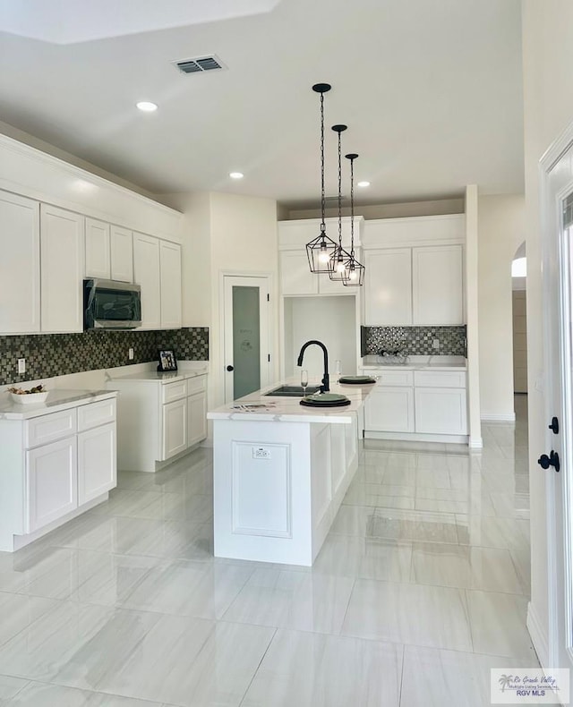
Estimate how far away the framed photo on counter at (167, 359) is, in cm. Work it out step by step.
Edge pixels: (167, 349), (167, 372)
Physical size ≈ 26.2 cm
Apparent size = 372 − 349 = 23 px
Focal length ≈ 500 px
Depth = focal length × physical size ÷ apparent size = 500 × 26.2 ÷ 23 = 569.6 cm
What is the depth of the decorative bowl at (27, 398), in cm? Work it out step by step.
Edge pixels: (11, 396), (48, 395)
Physical size ≈ 25.6 cm
Apparent size = √((48 − 11)² + (396 − 395)²) = 37 px
Depth = focal length × physical size ÷ apparent size = 500 × 25.6 ÷ 37 = 345.9 cm
